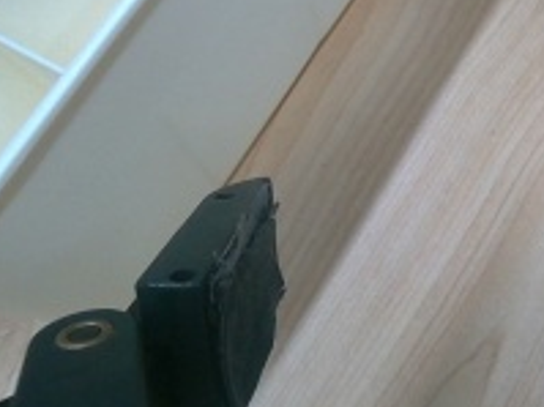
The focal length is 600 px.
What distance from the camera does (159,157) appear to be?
14.7 cm

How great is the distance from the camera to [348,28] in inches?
7.79

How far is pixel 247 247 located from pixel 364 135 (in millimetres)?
100

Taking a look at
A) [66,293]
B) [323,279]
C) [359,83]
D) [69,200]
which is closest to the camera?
[69,200]

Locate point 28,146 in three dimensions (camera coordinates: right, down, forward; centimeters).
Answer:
(-4.1, -1.0, 11.2)

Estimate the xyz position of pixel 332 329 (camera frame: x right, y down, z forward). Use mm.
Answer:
(17, 35, 163)

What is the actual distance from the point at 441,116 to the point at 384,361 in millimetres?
76

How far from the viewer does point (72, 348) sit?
0.07 metres

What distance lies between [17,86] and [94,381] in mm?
135

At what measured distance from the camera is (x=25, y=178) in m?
0.12

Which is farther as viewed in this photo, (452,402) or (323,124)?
(323,124)

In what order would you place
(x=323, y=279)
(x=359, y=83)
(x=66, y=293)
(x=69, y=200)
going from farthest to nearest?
1. (x=359, y=83)
2. (x=323, y=279)
3. (x=66, y=293)
4. (x=69, y=200)

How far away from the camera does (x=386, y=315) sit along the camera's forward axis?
16.0cm

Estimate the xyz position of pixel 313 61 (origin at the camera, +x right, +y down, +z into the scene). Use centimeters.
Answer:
(1.4, -4.6, 19.7)

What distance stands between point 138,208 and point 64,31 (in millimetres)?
73

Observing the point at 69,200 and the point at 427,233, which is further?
the point at 427,233

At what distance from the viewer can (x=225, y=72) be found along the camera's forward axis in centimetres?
15.5

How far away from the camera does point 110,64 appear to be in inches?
4.71

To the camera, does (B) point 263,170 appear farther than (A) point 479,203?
Yes

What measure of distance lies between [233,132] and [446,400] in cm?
9.3

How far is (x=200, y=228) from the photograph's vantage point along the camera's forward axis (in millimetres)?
91

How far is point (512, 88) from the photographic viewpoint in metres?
0.17
